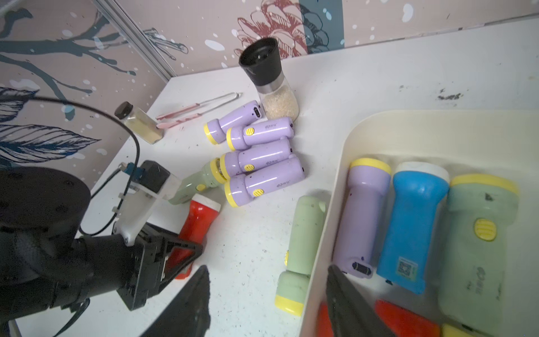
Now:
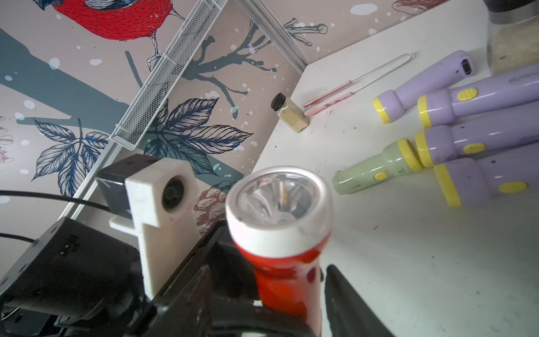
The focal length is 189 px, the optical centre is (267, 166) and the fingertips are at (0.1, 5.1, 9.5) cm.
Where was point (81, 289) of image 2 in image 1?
out of view
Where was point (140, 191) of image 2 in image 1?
out of view
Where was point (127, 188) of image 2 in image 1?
out of view
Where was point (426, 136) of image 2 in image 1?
[225, 158]
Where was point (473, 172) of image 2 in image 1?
[240, 184]
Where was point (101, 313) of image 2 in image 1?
out of view
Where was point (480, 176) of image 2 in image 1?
[243, 186]
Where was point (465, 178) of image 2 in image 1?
[236, 188]
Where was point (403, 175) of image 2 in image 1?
[214, 186]
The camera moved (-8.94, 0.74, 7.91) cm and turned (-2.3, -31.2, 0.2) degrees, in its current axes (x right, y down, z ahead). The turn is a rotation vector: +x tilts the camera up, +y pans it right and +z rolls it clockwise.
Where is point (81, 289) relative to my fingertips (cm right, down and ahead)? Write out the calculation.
Match in image 1: out of view, so can't triangulate
Depth ≈ 14.0 cm
Right of the camera ≈ -13.9 cm
Down from the camera ≈ 8.5 cm
Offset = (right, down, depth) − fingertips = (-13.9, 8.5, 14.0) − (0.1, 5.1, 9.5) = (-14.0, 3.4, 4.5) cm
Between the fingers? no
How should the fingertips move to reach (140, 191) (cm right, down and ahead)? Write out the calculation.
Match in image 1: out of view, so can't triangulate
Depth ≈ 10.0 cm
Right of the camera = (x − centre x) × depth ÷ focal length = (140 − 267) × 10.0 ÷ 189 = -6.7 cm
Down from the camera = (y − centre y) × depth ÷ focal length = (191 − 166) × 10.0 ÷ 189 = 1.3 cm
Offset = (right, down, depth) − fingertips = (-6.7, 1.3, 10.0) − (0.1, 5.1, 9.5) = (-6.8, -3.8, 0.5) cm
Between the fingers? no
